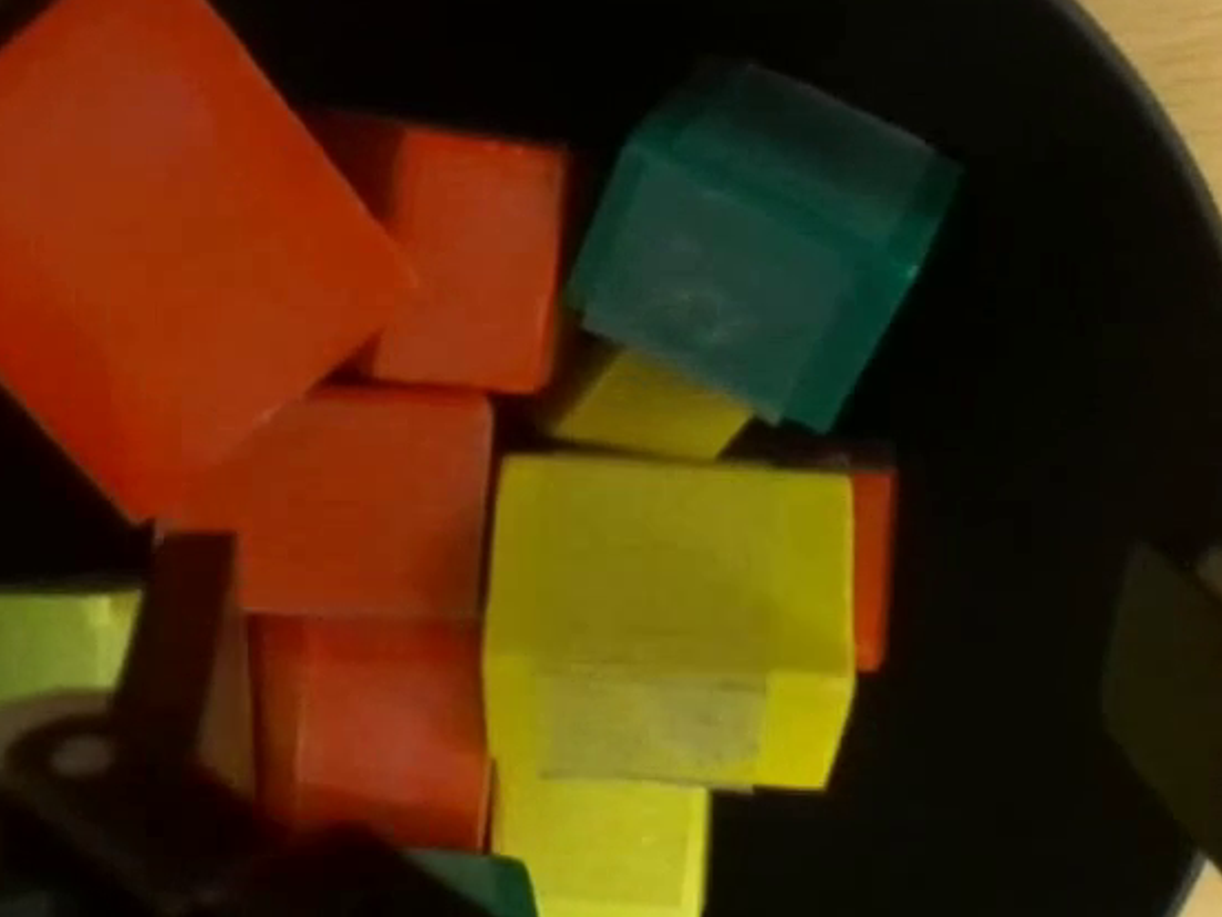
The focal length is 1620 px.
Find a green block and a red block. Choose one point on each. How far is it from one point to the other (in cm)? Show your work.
Green block: at (760, 260), depth ≈ 18.1 cm
Red block: at (129, 235), depth ≈ 16.2 cm
Difference across the image ≈ 6.7 cm
Depth difference = 18.1 - 16.2 = 1.9 cm
Total distance = √(difference across the image² + depth difference²) = √(6.7² + 1.9²) = 7.0 cm
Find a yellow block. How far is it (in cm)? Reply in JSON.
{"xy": [671, 581], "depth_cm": 18.6}
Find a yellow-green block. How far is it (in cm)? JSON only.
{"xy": [1, 656], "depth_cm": 19.1}
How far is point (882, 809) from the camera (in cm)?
22.2
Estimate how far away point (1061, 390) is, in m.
0.197
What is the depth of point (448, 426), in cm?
18.5
